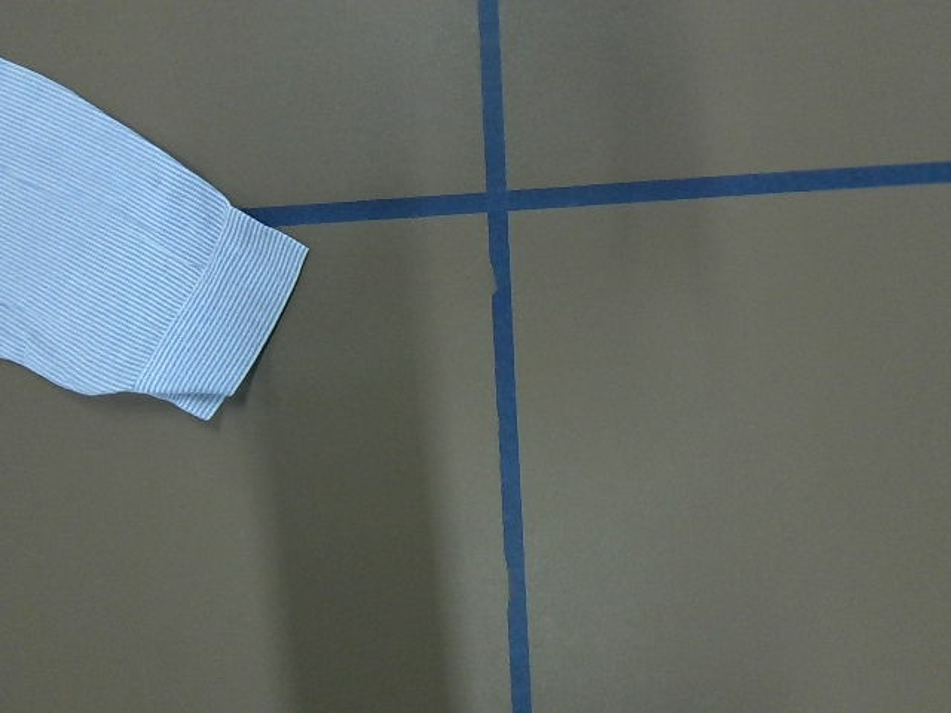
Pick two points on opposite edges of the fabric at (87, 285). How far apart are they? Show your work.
True size ≈ 13.0 cm
Edges: (40, 375), (159, 150)
Apparent size = sqrt((159 - 40)^2 + (375 - 150)^2) = 255 px
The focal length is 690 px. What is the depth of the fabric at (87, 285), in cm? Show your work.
Distance from the camera = focal length * true size / apparent size = 690 * 13.0 / 255 = 35.2 cm
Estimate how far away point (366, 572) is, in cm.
35.0
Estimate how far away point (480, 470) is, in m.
0.34
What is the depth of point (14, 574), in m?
0.36
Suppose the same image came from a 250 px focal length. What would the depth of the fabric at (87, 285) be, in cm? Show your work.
Distance from the camera = focal length * true size / apparent size = 250 * 13.0 / 255 = 12.7 cm
